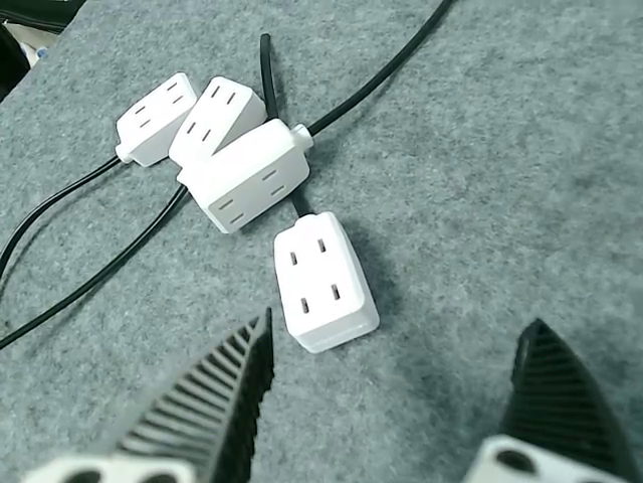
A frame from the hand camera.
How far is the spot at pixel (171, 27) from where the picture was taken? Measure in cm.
around 29.2 cm
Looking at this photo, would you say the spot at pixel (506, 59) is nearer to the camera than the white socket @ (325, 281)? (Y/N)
N
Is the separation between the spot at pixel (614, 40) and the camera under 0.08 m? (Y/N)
N
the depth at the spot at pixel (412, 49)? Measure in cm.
around 21.0 cm
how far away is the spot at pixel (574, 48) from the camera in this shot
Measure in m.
around 0.178 m
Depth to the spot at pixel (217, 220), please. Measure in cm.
around 18.7 cm
